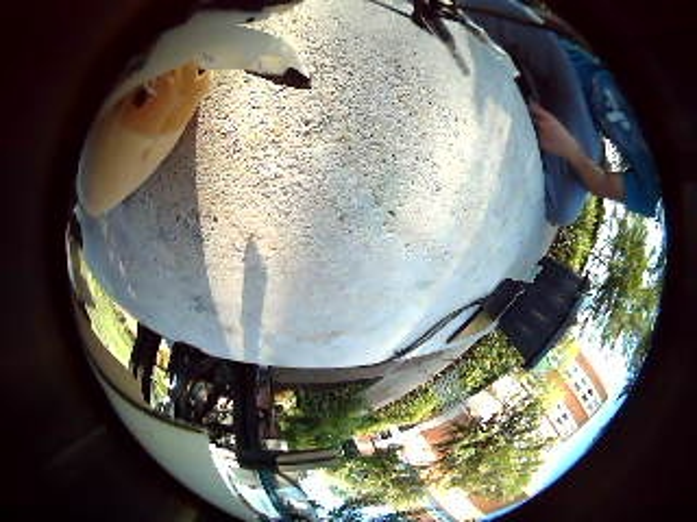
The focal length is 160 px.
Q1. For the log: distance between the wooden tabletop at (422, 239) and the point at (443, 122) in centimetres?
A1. There isn't a wooden tabletop in this view.

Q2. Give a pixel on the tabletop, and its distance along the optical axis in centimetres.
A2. (360, 218), 13.1 centimeters

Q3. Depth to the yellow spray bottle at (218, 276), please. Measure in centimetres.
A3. I can't find the yellow spray bottle in this picture.

